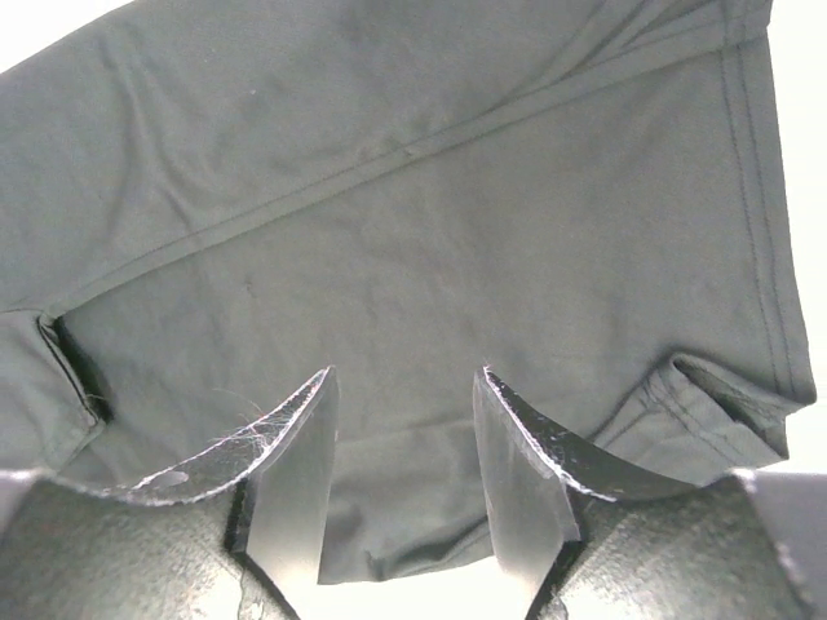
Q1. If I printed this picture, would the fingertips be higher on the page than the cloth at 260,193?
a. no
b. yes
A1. a.

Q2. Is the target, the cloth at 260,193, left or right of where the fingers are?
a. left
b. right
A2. a.

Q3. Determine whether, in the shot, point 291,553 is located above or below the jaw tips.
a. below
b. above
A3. a.

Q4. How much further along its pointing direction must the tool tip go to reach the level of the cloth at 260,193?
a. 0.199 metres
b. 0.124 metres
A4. b.

